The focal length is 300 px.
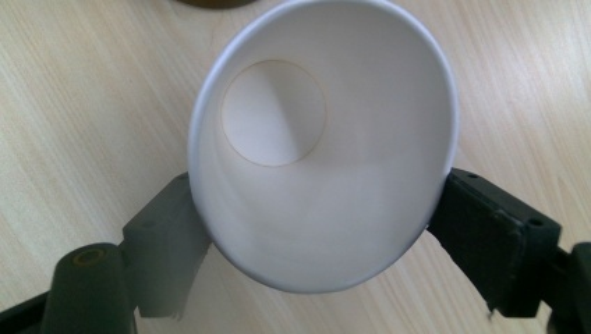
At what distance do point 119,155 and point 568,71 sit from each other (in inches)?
12.51

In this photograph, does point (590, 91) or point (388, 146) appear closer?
point (388, 146)

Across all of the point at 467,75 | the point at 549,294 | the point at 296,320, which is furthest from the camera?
the point at 467,75

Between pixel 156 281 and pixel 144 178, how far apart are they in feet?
0.370

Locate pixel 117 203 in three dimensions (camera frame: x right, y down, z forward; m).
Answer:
(-0.096, 0.020, 0.163)

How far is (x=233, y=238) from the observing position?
0.270ft

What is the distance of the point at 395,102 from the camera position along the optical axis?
3.84 inches

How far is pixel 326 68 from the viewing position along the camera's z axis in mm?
127

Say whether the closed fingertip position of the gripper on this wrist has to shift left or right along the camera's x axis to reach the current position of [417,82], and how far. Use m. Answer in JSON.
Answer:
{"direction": "right", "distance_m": 0.027}

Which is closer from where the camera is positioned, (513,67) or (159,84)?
(159,84)

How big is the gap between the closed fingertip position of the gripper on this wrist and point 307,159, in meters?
0.051

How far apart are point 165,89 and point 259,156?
64mm

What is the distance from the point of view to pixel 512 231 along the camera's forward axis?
0.217ft

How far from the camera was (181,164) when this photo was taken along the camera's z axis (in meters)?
0.170

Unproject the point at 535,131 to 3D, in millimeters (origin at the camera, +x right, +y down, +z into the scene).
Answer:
(181, -26, 226)

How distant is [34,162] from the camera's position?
0.502 ft

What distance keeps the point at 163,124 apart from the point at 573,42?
0.985ft

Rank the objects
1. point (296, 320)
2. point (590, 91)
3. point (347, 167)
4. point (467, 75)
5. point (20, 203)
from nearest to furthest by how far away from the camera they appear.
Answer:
point (347, 167) → point (20, 203) → point (296, 320) → point (467, 75) → point (590, 91)

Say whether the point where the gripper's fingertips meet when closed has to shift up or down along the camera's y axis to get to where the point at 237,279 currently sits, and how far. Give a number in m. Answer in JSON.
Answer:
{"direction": "down", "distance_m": 0.060}

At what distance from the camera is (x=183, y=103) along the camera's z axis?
0.168 metres

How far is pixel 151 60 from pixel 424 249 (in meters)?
0.208

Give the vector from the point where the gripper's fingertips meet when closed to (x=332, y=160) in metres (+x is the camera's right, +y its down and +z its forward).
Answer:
(0.009, -0.009, 0.032)

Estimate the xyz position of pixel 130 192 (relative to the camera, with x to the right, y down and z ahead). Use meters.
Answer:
(-0.089, 0.014, 0.164)

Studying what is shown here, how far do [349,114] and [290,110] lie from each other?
0.126 feet

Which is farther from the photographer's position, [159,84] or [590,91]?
[590,91]

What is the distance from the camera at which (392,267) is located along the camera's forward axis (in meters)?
0.203

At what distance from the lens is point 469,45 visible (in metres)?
0.209
